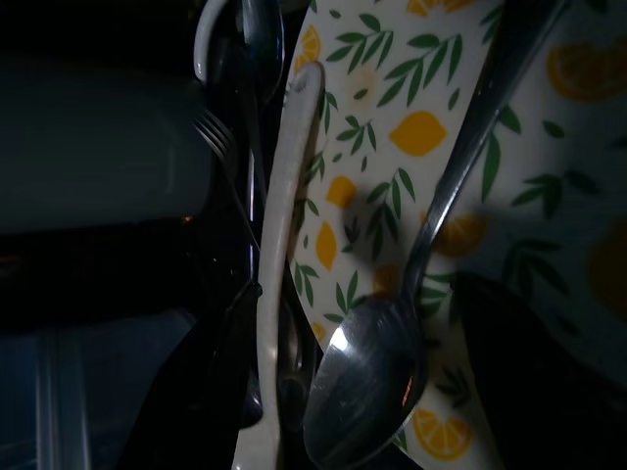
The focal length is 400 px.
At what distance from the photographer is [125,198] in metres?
0.281

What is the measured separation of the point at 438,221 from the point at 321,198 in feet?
0.203

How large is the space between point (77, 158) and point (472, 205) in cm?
24.3

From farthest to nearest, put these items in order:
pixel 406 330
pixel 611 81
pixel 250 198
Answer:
pixel 250 198
pixel 406 330
pixel 611 81

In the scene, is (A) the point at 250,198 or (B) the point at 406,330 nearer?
(B) the point at 406,330

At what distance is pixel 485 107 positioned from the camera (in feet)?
0.330

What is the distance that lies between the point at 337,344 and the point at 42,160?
217 mm

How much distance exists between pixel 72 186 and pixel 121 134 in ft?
0.154

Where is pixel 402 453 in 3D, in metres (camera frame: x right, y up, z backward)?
(0.029, -0.075, -0.134)

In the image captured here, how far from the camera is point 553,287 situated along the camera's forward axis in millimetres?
86

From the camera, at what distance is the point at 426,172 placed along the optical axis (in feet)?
0.387

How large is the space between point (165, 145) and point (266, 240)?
13.8 cm

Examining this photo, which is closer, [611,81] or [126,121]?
[611,81]

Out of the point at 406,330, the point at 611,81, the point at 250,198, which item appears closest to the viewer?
the point at 611,81

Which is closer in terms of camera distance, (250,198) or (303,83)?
(303,83)

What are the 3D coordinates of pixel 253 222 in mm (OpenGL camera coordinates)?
(-35, 6, -218)

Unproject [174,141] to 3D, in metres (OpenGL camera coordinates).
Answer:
(-0.098, 0.064, -0.271)

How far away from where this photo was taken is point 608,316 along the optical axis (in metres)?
0.085

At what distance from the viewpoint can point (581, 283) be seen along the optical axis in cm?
8.8

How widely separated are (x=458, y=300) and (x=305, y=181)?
8.9cm

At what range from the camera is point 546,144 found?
9.2cm

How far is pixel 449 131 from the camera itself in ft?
0.364

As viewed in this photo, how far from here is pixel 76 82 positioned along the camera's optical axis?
0.792 feet
